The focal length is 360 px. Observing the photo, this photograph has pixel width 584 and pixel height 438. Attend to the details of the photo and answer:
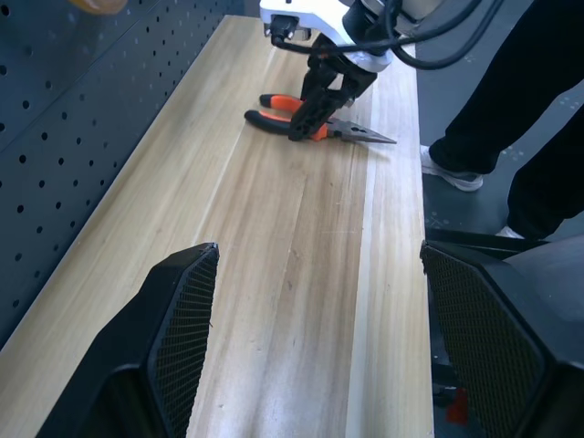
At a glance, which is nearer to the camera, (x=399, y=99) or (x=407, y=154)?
(x=407, y=154)

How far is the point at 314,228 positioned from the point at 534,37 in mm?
821

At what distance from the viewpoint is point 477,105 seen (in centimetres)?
99.5

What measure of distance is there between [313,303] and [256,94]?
0.273 m

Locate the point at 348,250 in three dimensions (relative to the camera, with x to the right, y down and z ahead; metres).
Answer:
(0.046, 0.024, 0.299)

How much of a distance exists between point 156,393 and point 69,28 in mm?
282

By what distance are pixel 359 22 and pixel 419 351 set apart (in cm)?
25.5

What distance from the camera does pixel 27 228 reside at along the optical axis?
0.248 meters

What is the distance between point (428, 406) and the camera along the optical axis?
23.1cm

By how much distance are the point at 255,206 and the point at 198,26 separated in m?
0.296

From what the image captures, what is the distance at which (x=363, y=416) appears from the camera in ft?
0.741

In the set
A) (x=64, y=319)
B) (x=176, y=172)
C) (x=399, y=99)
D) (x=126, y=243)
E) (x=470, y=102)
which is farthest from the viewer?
(x=470, y=102)

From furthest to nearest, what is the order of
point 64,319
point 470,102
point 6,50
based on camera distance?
point 470,102 > point 64,319 > point 6,50

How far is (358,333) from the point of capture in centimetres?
25.7

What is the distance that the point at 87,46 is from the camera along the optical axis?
268mm

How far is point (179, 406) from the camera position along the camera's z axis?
69 mm

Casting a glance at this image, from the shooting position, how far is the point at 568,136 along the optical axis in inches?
34.25

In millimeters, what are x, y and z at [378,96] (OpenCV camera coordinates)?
(105, -152, 436)

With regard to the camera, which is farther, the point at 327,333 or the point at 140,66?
the point at 140,66

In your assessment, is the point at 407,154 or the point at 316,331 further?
the point at 407,154

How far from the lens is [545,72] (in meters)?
0.815

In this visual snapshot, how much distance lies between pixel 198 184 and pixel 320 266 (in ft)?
0.459

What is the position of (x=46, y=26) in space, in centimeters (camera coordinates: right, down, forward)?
(-15.9, -12.6, 22.9)
